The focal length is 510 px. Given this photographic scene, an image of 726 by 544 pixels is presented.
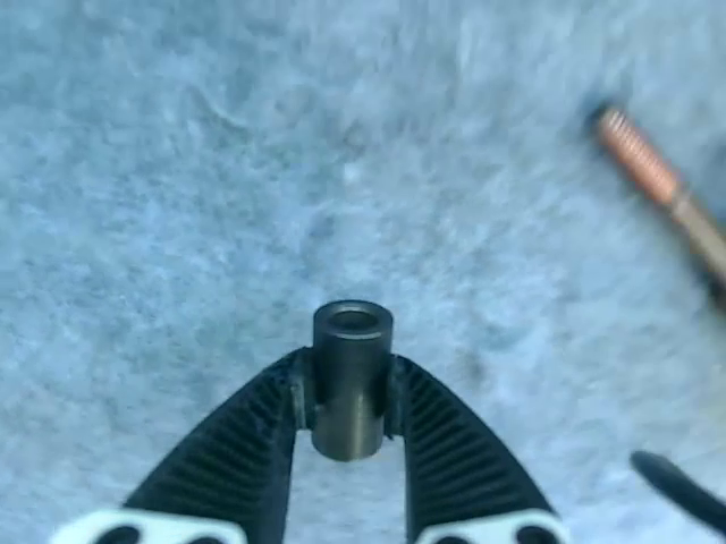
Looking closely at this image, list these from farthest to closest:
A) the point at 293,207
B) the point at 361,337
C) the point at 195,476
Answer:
the point at 293,207 > the point at 361,337 > the point at 195,476

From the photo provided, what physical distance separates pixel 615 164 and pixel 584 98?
19 millimetres

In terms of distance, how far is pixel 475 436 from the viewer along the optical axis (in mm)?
96

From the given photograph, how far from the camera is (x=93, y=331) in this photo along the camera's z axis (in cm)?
15.0

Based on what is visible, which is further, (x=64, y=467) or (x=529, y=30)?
(x=64, y=467)

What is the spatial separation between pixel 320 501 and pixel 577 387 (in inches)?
3.90

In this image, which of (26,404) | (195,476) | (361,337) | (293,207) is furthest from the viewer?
(26,404)

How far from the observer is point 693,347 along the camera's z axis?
155mm

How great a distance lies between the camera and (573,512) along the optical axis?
0.191m

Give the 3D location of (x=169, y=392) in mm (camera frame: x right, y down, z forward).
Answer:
(-65, 38, 161)

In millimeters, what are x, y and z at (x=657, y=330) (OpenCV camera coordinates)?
(83, 17, 152)

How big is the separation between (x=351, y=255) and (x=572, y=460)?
0.109 metres

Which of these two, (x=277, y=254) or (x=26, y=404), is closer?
(x=277, y=254)

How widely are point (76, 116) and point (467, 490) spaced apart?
0.388 feet

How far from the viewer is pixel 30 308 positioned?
146 mm

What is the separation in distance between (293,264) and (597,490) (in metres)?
0.138

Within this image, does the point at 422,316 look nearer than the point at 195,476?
No

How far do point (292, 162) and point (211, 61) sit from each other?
1.11 inches

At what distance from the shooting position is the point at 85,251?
0.452 ft

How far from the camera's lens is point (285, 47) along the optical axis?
115 mm

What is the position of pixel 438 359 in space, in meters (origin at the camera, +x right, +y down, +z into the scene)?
(0.019, 0.027, 0.157)

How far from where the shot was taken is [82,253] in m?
0.138

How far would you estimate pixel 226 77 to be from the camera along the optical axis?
0.117m
